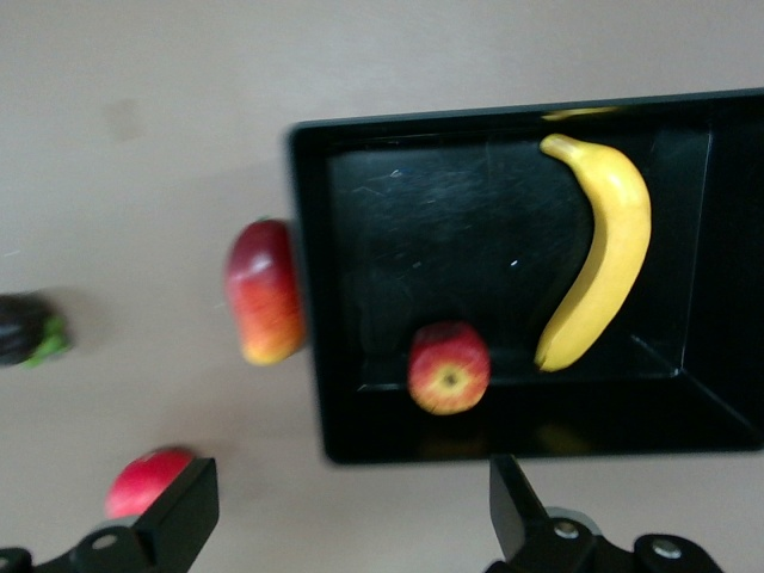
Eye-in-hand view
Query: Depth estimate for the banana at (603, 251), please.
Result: I'd say 35.6 centimetres.
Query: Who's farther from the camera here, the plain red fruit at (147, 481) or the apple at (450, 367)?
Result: The plain red fruit.
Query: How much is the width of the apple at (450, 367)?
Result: Just about 6.2 centimetres.
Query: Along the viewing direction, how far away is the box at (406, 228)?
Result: Estimated at 38.6 centimetres.
